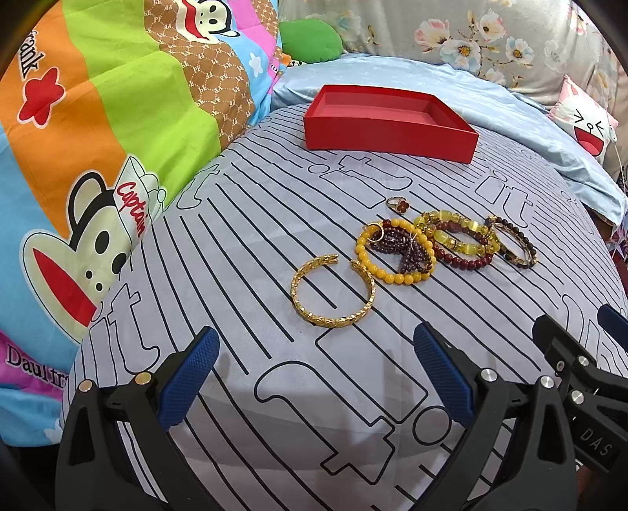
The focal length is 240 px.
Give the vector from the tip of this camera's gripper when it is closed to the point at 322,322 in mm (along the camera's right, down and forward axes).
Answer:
(6, 9, 24)

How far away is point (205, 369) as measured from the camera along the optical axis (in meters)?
0.099

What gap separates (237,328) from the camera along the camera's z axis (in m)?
0.157

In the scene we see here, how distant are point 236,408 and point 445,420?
0.417 ft

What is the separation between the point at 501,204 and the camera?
222 millimetres

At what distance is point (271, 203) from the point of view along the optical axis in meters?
0.238

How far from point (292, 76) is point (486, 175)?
1.915 ft

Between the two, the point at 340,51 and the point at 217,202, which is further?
the point at 340,51

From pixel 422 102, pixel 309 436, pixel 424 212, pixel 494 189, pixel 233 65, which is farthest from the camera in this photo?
pixel 422 102

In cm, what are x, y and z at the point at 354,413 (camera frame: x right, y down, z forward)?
(2.3, 9.0, 11.6)

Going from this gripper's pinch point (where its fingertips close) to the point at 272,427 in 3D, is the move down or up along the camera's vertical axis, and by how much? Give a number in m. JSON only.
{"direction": "down", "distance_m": 0.064}

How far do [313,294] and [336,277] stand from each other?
0.022 metres

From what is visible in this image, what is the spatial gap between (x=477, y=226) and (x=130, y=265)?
35.1 cm

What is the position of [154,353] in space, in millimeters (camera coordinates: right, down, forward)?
(-119, 73, 141)

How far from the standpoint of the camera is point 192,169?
0.294 meters

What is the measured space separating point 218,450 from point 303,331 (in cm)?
9.9

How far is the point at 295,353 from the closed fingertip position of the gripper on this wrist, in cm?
3.2

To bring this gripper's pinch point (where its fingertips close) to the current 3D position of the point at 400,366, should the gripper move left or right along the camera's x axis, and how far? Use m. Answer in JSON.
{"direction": "right", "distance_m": 0.055}

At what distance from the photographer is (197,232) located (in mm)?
220

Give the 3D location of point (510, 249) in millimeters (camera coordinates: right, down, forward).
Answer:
(195, -6, 182)

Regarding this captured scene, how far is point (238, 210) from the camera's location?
0.773 ft

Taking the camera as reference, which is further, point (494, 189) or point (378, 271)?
point (494, 189)

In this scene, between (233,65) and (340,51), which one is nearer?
(233,65)

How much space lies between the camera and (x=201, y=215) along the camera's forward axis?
0.775 ft

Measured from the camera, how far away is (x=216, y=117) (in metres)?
0.313

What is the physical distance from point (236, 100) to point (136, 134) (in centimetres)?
19.0

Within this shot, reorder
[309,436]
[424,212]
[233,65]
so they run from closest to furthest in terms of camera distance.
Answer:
1. [309,436]
2. [424,212]
3. [233,65]
